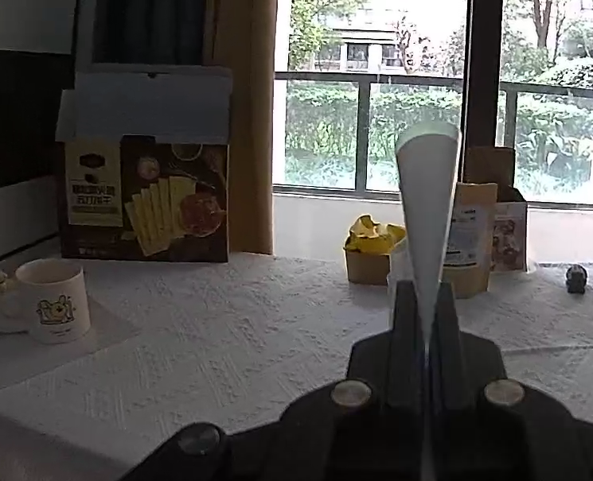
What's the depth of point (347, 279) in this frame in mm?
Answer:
839 mm or so.
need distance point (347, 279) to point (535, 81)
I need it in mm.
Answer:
Estimated: 1901 mm.
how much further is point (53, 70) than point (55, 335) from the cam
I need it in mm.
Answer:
Around 335 mm deeper.
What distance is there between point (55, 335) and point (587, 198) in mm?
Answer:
Roughly 2539 mm.
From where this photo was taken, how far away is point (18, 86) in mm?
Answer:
Looks like 815 mm.
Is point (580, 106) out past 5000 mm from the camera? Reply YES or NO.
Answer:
NO
